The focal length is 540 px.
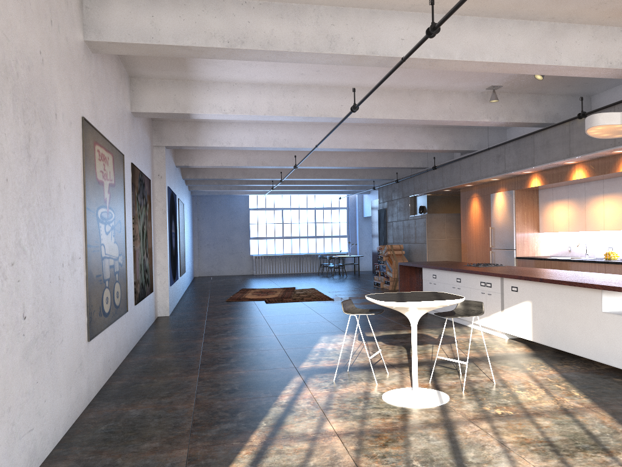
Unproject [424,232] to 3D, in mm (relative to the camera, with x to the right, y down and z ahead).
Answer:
(2509, -349, 14832)

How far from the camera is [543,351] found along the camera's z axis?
6.90 meters

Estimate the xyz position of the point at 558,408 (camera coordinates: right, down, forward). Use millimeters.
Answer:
(1925, 1400, 4606)

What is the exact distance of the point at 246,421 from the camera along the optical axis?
4471mm

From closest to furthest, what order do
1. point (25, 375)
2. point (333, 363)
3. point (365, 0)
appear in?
point (25, 375)
point (365, 0)
point (333, 363)

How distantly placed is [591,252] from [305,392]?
7.19 m

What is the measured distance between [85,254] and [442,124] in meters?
6.48

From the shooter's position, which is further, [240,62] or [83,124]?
[240,62]

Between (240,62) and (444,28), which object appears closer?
(444,28)

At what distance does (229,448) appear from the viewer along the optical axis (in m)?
3.89

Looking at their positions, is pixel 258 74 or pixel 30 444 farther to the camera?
pixel 258 74

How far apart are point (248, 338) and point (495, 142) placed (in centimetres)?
759

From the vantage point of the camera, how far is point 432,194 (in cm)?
1495

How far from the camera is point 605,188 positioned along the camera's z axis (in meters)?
9.40

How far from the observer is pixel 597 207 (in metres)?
9.60

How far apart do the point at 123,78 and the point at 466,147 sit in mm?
7677

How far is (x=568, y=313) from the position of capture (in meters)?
6.28

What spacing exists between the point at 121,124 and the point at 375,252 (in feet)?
54.3

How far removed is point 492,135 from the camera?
12.5 m

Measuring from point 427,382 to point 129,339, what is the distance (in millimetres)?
4242

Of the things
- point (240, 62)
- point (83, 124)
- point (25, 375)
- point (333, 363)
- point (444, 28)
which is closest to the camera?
point (25, 375)

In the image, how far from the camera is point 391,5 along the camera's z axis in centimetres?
572

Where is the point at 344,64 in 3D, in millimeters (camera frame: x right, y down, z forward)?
(121, -2043, 6095)
